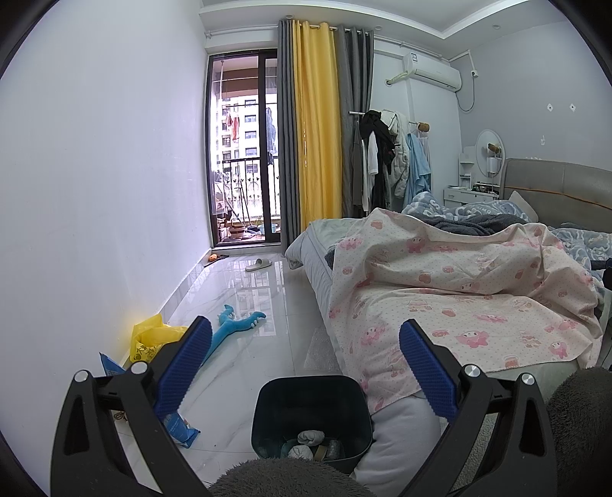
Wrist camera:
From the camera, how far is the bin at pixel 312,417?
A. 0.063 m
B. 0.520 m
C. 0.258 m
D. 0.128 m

B. 0.520 m

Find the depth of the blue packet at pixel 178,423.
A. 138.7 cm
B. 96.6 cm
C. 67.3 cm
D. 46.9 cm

D. 46.9 cm

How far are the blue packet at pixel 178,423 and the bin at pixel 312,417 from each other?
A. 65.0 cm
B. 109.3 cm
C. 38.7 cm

C. 38.7 cm

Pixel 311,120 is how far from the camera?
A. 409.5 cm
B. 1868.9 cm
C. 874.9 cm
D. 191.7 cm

D. 191.7 cm

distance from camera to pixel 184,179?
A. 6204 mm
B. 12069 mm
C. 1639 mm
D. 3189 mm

C. 1639 mm

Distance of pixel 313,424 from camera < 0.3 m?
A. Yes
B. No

B. No

